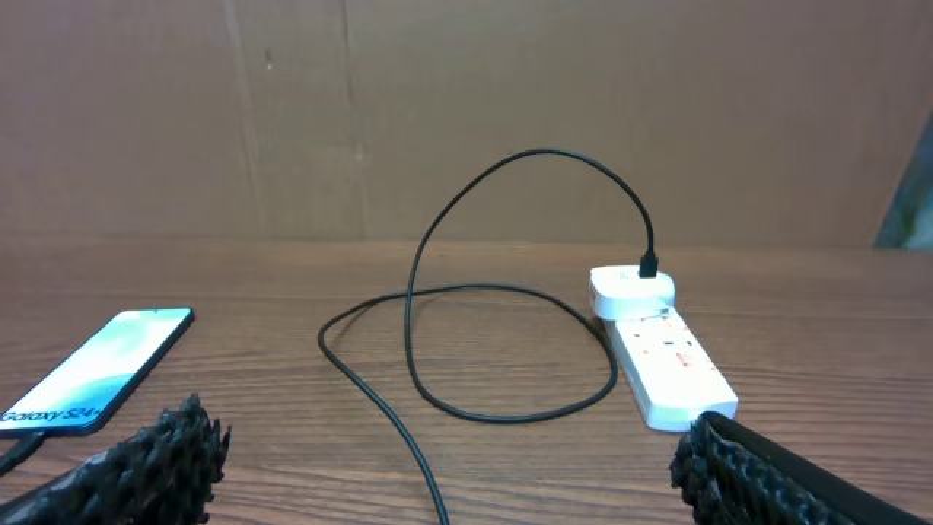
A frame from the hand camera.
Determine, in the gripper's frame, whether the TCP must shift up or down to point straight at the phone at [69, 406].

down

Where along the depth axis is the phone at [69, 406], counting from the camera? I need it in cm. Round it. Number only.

35

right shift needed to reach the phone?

No.

